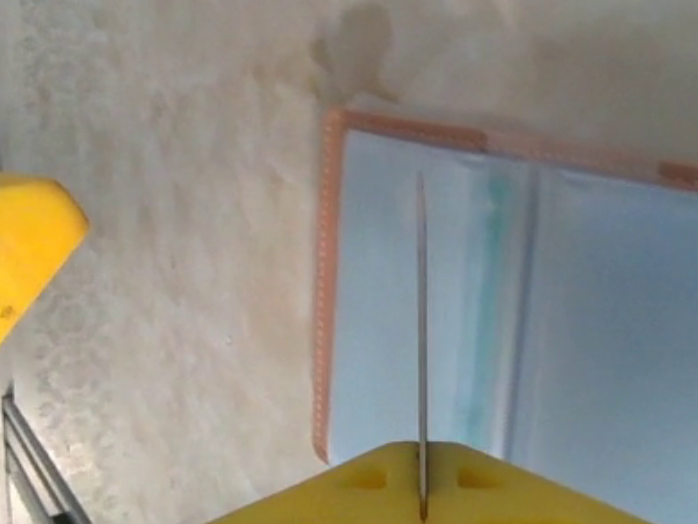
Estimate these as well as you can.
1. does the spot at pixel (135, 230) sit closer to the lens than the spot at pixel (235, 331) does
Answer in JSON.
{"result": false}
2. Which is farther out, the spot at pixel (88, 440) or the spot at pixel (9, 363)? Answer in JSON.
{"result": "spot at pixel (9, 363)"}
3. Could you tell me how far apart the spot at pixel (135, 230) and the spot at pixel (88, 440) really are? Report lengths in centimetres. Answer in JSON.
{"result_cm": 17.6}
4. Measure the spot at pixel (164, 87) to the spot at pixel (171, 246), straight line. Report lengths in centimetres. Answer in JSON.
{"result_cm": 6.9}
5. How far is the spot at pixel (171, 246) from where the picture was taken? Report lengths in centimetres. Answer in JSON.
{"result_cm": 31.6}
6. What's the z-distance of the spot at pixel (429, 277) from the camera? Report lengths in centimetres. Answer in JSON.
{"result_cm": 16.1}
